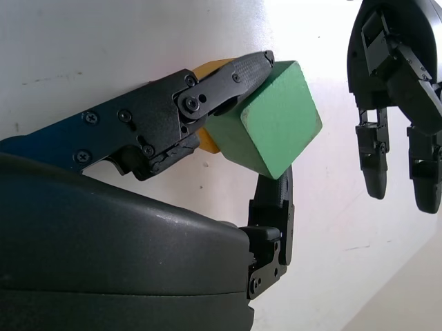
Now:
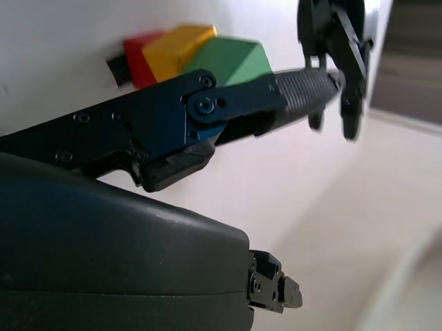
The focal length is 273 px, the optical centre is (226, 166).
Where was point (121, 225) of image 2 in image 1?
on the gripper
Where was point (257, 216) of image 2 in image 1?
[306, 305]
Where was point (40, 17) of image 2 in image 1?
[63, 60]
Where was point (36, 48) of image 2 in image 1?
[54, 89]
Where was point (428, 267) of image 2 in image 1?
out of view
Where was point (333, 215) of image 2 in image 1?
[410, 316]
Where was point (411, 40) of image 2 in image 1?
out of view
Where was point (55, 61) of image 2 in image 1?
[72, 104]
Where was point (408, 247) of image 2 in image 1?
out of view
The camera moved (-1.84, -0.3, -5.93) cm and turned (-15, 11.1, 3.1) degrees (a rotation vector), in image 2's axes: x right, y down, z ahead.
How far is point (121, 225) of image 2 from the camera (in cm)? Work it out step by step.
In image 1: it moves with the camera, so can't triangulate
Depth ≈ 6.0 cm
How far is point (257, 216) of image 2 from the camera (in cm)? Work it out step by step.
In image 1: (306, 305)
Lens distortion: small
Without the rotation = (306, 305) rotated by (15, -11.1, -3.1) degrees = (251, 218)
Parallax in x = 251 − 257 = -6 px, too small to triangulate
Depth ≈ 59.8 cm
